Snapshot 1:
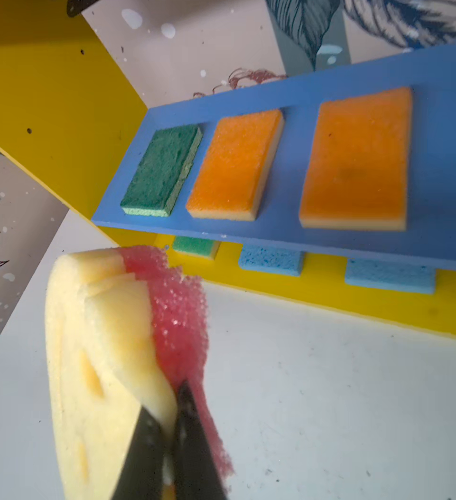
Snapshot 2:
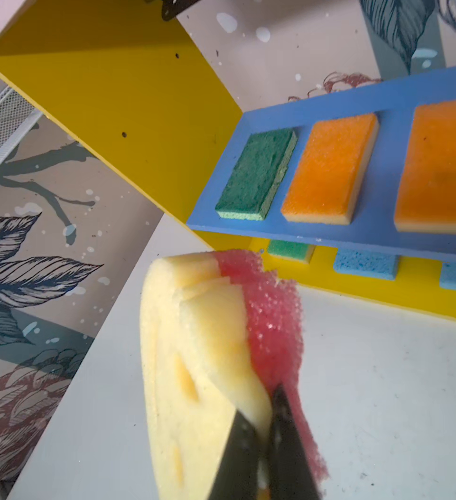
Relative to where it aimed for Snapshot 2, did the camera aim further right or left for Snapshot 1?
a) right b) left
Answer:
a
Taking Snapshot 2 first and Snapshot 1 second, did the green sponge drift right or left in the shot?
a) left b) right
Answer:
a
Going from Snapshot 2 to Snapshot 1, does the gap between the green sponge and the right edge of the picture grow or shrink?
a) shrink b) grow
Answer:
b
